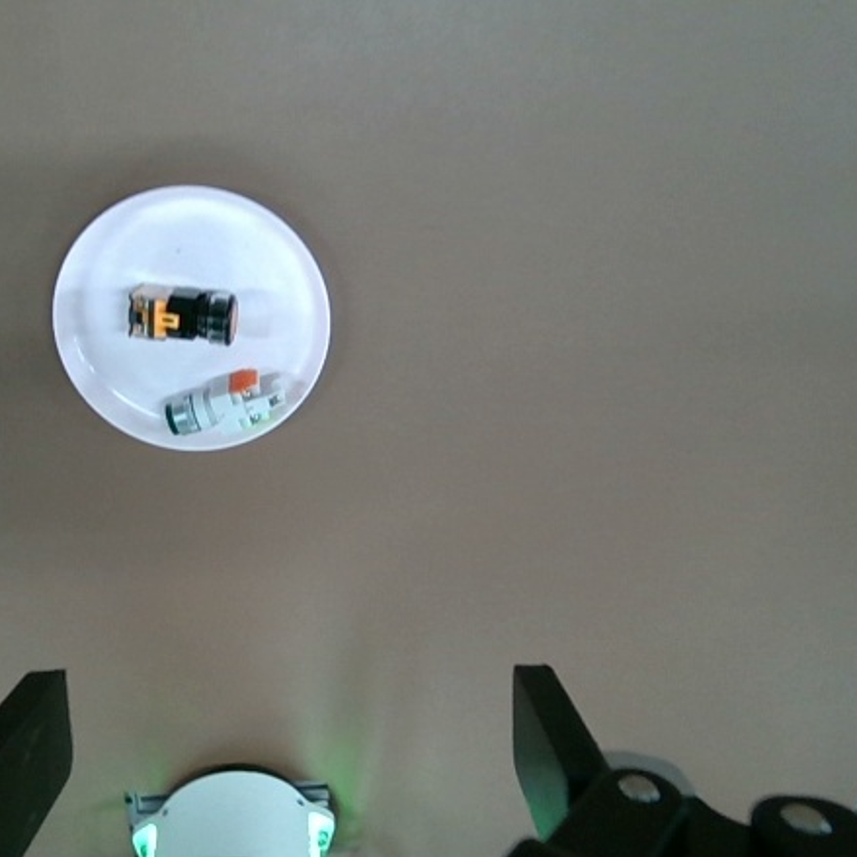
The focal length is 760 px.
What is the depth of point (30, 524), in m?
0.572
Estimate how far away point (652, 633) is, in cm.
68.6
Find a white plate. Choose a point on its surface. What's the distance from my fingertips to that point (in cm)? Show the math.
Where the fingertips would meet: at (290, 682), depth ≈ 16.4 cm
White plate: at (176, 237), depth ≈ 49.7 cm
Forward = object depth − fingertip depth = 49.7 − 16.4 = 33.3 cm
Right of the fingertips ≈ -9.7 cm
Down from the fingertips ≈ -17.2 cm
Straight-line distance = √(forward² + right² + down²) = √(33.3² + (-9.7)² + (-17.2)²) = 38.7 cm
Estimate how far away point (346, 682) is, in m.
0.668
